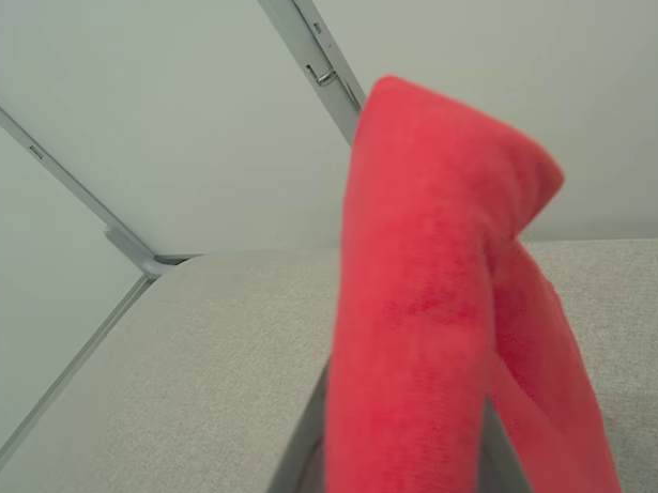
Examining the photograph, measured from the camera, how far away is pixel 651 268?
303 millimetres

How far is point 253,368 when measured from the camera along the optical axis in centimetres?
43.0

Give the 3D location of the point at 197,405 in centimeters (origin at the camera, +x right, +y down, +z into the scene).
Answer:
(-10.6, 13.1, 43.7)

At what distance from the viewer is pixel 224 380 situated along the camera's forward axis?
0.44 m

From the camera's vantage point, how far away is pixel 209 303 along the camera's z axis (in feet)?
1.81

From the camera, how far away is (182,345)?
1.688 ft

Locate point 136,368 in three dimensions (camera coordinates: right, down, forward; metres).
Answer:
(-0.187, 0.121, 0.532)

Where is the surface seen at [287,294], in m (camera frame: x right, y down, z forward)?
(-0.036, 0.044, 0.483)

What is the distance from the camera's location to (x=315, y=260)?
0.51 metres

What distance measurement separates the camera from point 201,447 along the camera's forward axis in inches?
15.66

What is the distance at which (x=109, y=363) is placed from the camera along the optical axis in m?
0.57

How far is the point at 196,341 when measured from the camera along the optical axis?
507 millimetres
